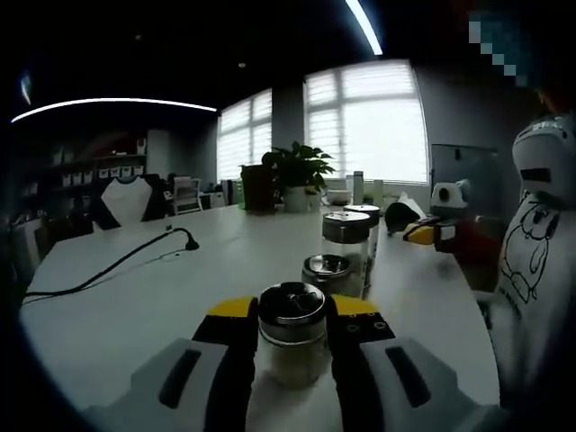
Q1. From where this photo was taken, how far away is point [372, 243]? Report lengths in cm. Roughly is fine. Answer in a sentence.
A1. The z-distance from the camera to point [372, 243] is 25 centimeters.

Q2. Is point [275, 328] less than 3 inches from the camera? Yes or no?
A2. No

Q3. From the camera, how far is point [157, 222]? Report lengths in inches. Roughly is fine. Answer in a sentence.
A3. Relative to the camera, point [157, 222] sits at a depth of 29 inches.

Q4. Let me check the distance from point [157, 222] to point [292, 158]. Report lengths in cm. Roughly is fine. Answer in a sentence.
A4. Measured point to point, point [157, 222] and point [292, 158] are 76 centimeters apart.

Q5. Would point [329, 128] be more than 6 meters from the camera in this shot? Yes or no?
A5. No

